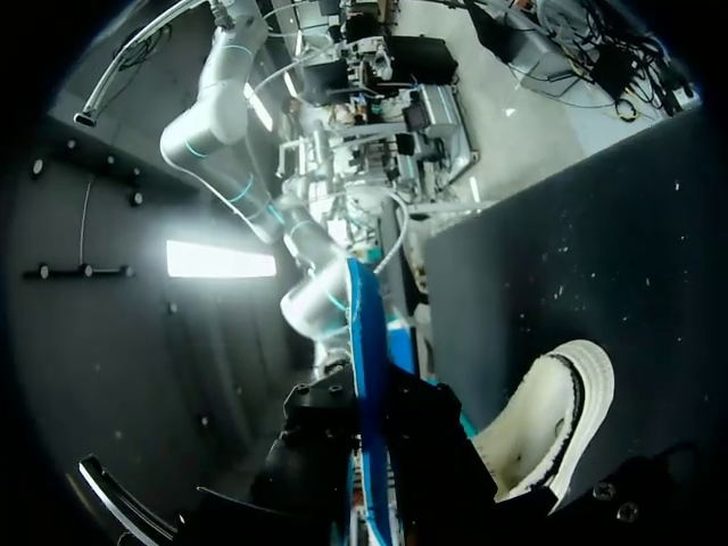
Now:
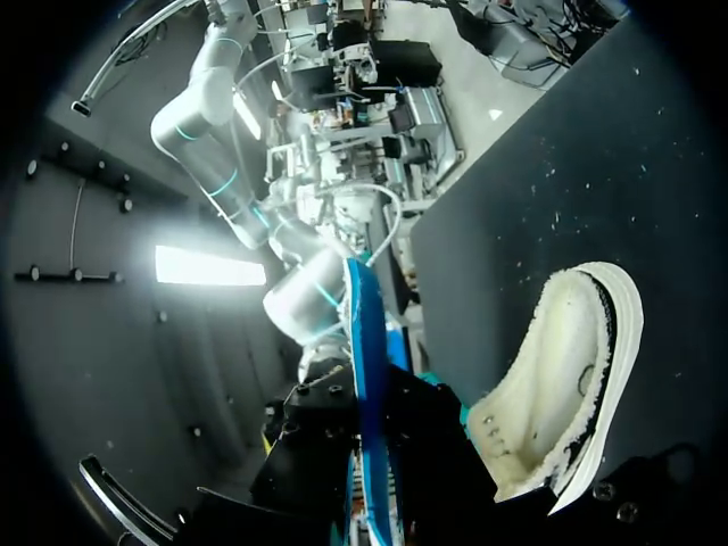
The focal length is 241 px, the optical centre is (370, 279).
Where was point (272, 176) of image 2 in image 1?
[284, 172]
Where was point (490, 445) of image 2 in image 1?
hidden
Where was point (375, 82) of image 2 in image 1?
[390, 79]
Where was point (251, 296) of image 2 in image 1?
[262, 287]
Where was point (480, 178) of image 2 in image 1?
[496, 223]
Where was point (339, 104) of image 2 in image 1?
[353, 99]
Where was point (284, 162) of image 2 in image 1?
[297, 155]
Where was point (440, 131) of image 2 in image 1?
[455, 131]
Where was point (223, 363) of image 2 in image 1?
[232, 353]
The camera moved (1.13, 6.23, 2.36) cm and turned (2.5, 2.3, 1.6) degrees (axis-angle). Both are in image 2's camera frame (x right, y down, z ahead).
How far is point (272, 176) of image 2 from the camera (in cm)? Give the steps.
Match in image 1: (284, 172)
Lens distortion: too large to triangulate
Depth by eye ~ 183.5 cm
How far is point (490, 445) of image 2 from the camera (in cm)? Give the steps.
Match in image 1: hidden, so can't triangulate
Depth by eye ~ 14.7 cm
